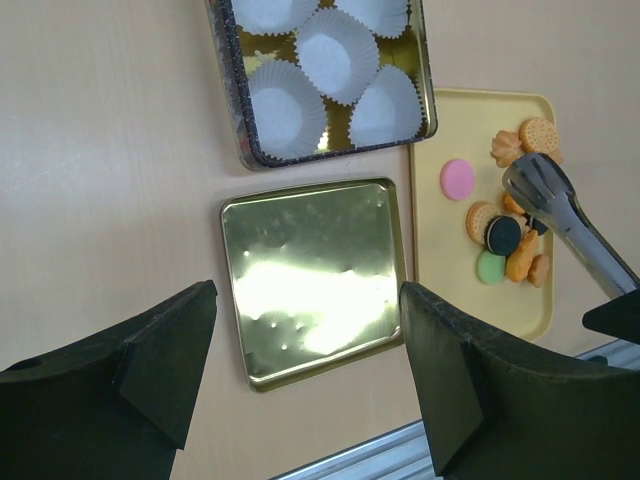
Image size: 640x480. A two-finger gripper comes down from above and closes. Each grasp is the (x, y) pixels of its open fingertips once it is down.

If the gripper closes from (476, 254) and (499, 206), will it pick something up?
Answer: Yes

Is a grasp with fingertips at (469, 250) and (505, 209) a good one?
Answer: Yes

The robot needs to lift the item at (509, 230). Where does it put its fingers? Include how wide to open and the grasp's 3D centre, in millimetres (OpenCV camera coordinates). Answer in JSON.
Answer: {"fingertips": [[477, 256], [500, 205]], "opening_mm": 67, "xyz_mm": [193, -17, 452]}

